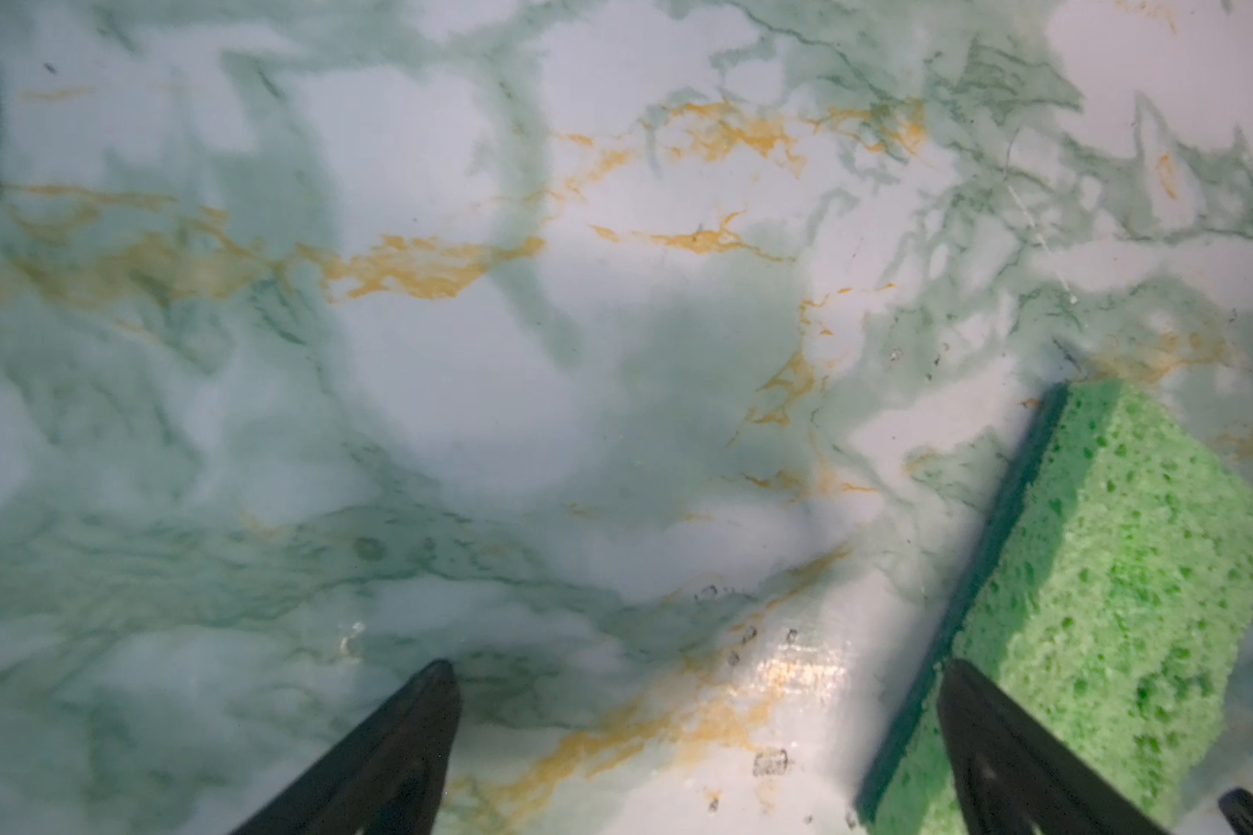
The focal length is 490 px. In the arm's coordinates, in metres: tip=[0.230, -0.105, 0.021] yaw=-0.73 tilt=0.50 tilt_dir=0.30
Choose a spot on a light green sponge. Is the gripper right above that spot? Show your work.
Light green sponge: pixel (1105, 589)
Going straight down, the gripper lands at: (671, 645)
Error right in the picture ≈ 0.096 m
Error up in the picture ≈ 0.010 m
Picture right, in the arm's axes = (cos(yaw), sin(yaw)) = (cos(-0.73), sin(-0.73)) = (0.745, -0.667)
Picture up, in the arm's axes = (-sin(yaw), cos(yaw)) = (0.667, 0.745)
Move = error right * picture right + error up * picture up = 0.096 * (0.745, -0.667) + 0.010 * (0.667, 0.745) = (0.078, -0.057) m
Goal = tip + move = (0.230, -0.105) + (0.078, -0.057) = (0.308, -0.162) m
Distance to move = sqrt(0.078^2 + (-0.057)^2) = 0.097 m
Lined up (within 0.02 m)? 0.097 >= 0.02, so no
